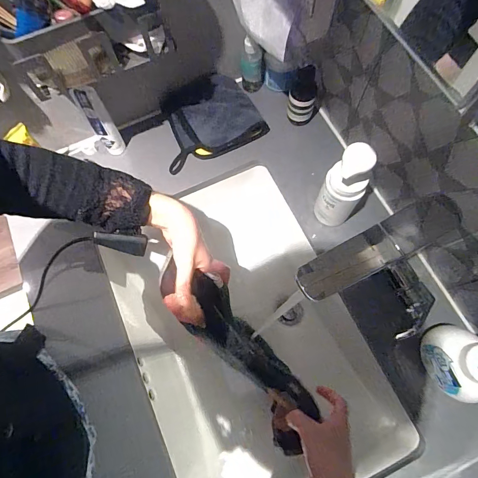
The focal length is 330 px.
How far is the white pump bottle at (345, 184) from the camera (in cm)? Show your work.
Opposite edges: (363, 142), (328, 226)
Real size ~ 12.9 cm
Apparent size = sqrt((363 - 328)**2 + (226 - 142)**2) = 91 px
Depth = focal length * real size / apparent size = 330 * 12.9 / 91 = 46.8 cm
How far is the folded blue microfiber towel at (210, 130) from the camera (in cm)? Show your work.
Opposite edges: (168, 170), (269, 127)
Real size ~ 20.0 cm
Apparent size = sqrt((269 - 168)**2 + (170 - 127)**2) = 110 px
Depth = focal length * real size / apparent size = 330 * 20.0 / 110 = 60.0 cm
